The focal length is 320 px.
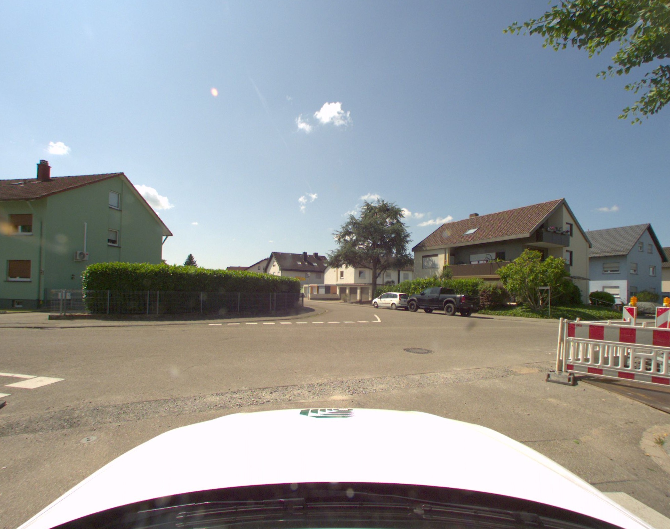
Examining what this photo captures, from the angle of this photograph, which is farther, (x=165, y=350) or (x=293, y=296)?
(x=293, y=296)

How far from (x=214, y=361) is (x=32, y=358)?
11.5ft

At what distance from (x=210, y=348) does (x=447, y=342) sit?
651 centimetres

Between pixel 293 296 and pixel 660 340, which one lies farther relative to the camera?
pixel 293 296

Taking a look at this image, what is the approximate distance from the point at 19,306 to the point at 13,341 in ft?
51.3

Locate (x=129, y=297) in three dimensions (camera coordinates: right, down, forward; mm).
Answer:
(-9290, 1457, 14129)

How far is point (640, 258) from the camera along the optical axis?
40460 mm

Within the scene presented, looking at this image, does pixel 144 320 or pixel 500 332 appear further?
pixel 144 320

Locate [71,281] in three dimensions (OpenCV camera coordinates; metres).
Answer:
(-16.71, 1.07, 19.74)

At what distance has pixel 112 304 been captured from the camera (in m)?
14.0

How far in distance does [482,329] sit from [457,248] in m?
25.3

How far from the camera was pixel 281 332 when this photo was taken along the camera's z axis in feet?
34.3

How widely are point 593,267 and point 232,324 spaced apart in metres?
46.4

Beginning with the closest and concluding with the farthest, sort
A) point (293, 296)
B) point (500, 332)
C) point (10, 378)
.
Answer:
point (10, 378) → point (500, 332) → point (293, 296)

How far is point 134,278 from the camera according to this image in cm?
1427

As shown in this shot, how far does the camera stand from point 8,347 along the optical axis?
673 cm

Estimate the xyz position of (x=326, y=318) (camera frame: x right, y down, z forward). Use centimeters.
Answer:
(-46, 291, 1725)

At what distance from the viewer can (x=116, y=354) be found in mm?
6453

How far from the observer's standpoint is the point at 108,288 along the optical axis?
45.8 feet

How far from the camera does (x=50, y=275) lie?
18.6m

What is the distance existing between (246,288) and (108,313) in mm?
6682

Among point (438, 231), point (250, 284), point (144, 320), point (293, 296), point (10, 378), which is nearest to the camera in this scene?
point (10, 378)

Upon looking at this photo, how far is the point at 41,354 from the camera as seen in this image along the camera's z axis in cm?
614
